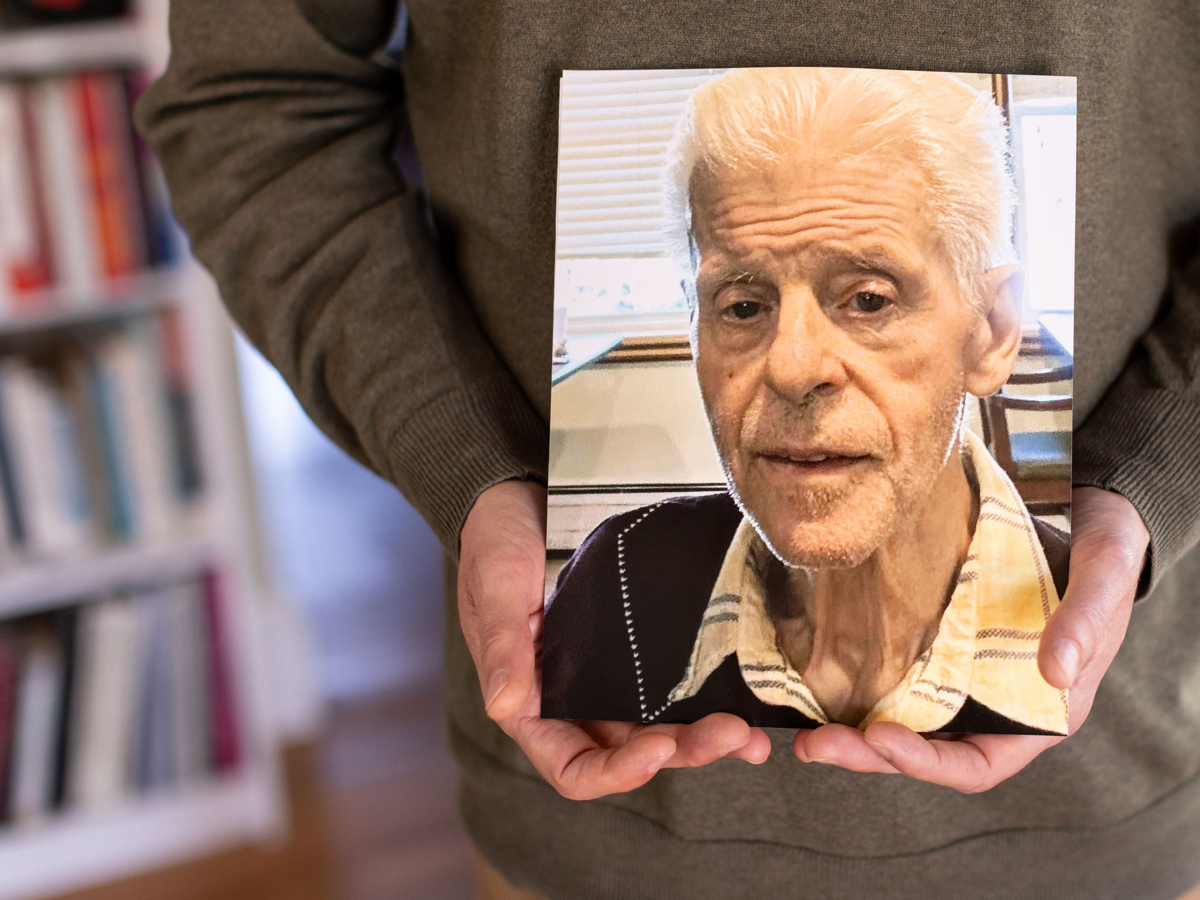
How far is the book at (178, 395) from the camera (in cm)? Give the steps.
Opposite edges: (167, 311), (189, 502)
True size: about 29.3 cm
Apparent size = sqrt((189 - 167)^2 + (502 - 311)^2) = 192 px
Focal length: about 1250 px
Distance = focal length * true size / apparent size = 1250 * 29.3 / 192 = 190.8 cm
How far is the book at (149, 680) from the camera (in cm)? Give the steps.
Opposite edges: (151, 593), (151, 789)
True size: about 30.8 cm
Apparent size = 789 - 593 = 196 px
Distance = focal length * true size / apparent size = 1250 * 30.8 / 196 = 196.4 cm
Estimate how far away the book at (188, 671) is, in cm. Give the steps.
Opposite edges: (184, 583), (193, 780)
True size: about 31.4 cm
Apparent size = sqrt((193 - 184)^2 + (780 - 583)^2) = 197 px
Distance = focal length * true size / apparent size = 1250 * 31.4 / 197 = 199.2 cm
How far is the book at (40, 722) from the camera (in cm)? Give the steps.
Opposite edges: (46, 622), (29, 823)
True size: about 30.3 cm
Apparent size = sqrt((46 - 29)^2 + (823 - 622)^2) = 202 px
Distance = focal length * true size / apparent size = 1250 * 30.3 / 202 = 187.5 cm
